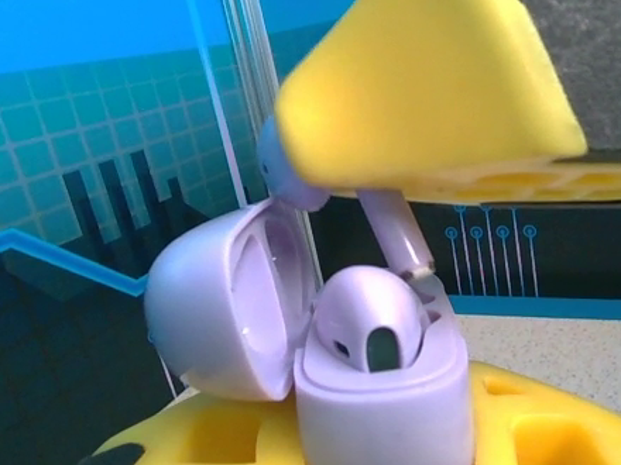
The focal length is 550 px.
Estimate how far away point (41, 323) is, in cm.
52.7
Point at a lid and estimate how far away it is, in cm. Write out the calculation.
Pixel: (232, 286)
Opposite edges: (213, 394), (244, 209)
Size in the image = sqrt((244 - 213)^2 + (394 - 209)^2) = 188 px
True size ≈ 2.7 cm
Distance from the camera = focal length * true size / size in the image = 550 * 2.7 / 188 = 7.9 cm
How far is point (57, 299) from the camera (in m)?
0.543
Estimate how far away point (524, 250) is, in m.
0.742
